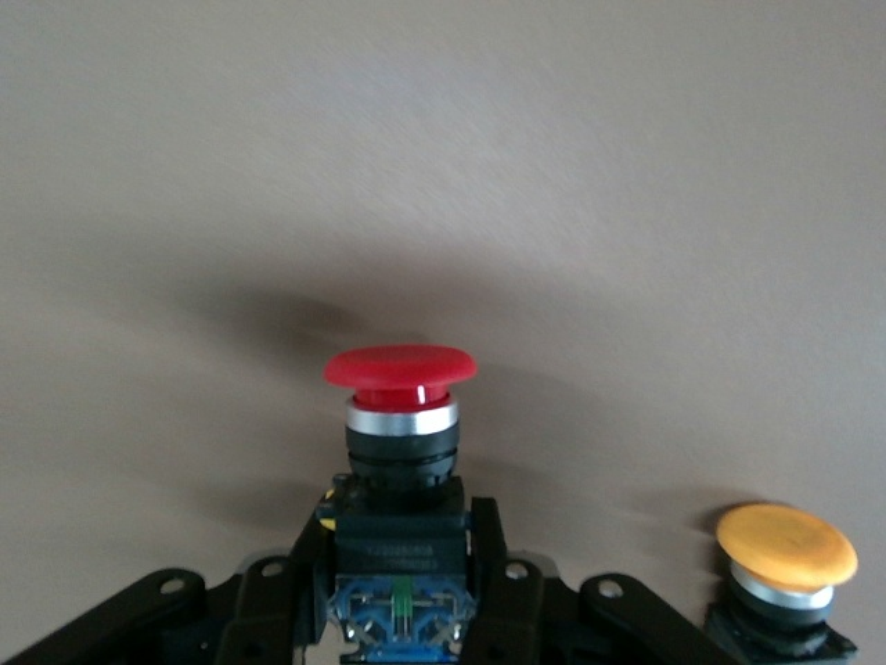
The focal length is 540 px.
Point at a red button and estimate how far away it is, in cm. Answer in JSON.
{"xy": [404, 377], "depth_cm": 13.3}
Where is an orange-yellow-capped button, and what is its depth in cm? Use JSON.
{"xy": [785, 546], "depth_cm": 17.5}
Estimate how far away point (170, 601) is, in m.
0.10
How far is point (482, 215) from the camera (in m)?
0.17
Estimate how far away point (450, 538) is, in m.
0.13
